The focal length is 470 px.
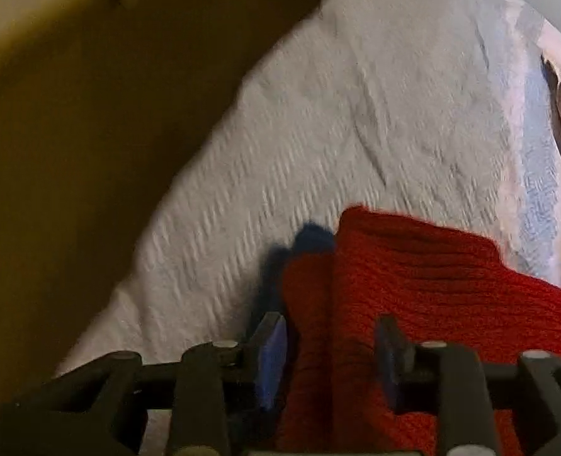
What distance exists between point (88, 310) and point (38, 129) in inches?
20.54

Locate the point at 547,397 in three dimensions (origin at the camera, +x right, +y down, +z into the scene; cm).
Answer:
(4.7, 3.1, 7.0)

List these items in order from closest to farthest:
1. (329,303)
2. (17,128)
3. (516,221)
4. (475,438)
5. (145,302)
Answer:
(475,438) → (329,303) → (145,302) → (516,221) → (17,128)

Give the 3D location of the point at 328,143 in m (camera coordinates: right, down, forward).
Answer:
(0.043, -0.077, 0.419)

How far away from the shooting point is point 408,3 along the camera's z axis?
0.604 metres

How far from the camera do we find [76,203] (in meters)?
1.044

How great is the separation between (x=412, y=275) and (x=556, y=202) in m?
0.405

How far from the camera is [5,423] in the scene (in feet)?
0.214

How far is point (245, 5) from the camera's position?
1738mm

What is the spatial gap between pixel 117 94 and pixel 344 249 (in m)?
1.217

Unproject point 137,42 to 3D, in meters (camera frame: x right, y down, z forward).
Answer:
(-0.487, -0.603, 1.414)

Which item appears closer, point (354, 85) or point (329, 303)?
point (329, 303)

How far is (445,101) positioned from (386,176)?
0.159 metres

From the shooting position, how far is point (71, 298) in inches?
36.41

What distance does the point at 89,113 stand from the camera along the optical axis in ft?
3.918

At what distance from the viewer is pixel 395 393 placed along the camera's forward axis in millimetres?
100

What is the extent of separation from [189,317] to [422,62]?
41.7cm

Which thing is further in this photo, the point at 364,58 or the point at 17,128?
the point at 17,128

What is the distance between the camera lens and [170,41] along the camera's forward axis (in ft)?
4.796

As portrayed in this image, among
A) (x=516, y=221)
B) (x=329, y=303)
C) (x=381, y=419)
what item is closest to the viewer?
(x=381, y=419)

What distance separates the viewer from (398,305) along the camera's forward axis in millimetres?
208

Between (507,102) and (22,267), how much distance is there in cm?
97.7

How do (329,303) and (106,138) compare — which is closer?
(329,303)
